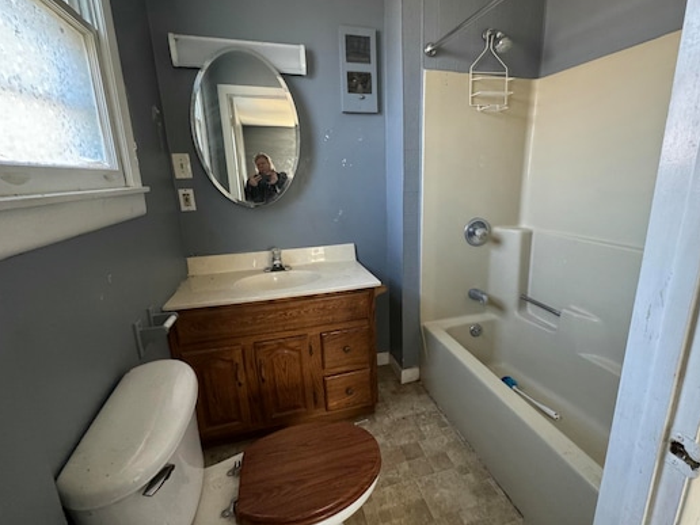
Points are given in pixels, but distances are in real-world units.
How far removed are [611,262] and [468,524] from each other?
1288mm

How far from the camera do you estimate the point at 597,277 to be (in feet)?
5.00

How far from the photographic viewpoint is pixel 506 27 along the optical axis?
1.71 metres

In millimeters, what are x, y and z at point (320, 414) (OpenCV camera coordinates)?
(-134, 769, 1699)

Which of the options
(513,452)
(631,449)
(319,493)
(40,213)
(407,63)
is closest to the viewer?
(631,449)

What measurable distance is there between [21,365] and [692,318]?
93cm

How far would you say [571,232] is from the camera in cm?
168

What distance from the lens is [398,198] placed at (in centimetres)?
185

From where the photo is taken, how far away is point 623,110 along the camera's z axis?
4.52ft

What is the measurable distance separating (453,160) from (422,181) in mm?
215

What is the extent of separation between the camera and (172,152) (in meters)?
1.74

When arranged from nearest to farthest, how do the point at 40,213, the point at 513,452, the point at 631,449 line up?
1. the point at 631,449
2. the point at 40,213
3. the point at 513,452

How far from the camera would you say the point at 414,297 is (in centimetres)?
192

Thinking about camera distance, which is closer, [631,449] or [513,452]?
[631,449]

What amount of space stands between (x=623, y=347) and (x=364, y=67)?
1898 mm

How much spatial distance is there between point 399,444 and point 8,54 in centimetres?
182

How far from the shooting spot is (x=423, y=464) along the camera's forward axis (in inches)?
57.6

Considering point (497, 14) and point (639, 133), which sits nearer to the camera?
point (639, 133)

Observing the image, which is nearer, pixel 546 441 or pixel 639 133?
pixel 546 441

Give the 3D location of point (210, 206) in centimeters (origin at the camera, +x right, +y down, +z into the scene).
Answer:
(-71, -29, 184)

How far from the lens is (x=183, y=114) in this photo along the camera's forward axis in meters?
1.73

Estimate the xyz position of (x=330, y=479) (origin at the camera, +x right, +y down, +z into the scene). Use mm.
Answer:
(-51, 653, 1003)

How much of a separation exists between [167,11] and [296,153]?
2.63ft
